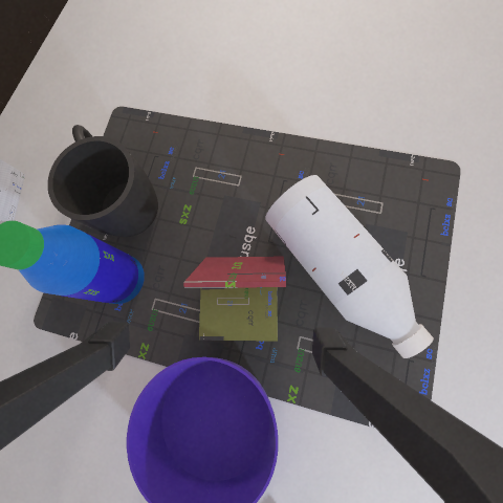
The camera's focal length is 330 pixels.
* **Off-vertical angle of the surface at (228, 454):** 90°
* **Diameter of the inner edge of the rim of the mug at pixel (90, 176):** 2.9 inches
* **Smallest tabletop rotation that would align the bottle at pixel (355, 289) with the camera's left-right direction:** 54°
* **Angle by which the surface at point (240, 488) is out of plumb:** 7°
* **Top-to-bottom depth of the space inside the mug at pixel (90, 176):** 3.0 inches
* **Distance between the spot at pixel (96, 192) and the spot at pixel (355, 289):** 11.3 inches
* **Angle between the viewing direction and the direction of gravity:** 14°
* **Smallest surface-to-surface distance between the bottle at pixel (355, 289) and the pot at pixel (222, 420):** 3.7 inches
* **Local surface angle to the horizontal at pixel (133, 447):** 84°
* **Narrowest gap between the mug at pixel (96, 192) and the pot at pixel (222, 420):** 5.5 inches
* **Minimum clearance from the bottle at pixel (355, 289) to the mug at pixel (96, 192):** 4.7 inches
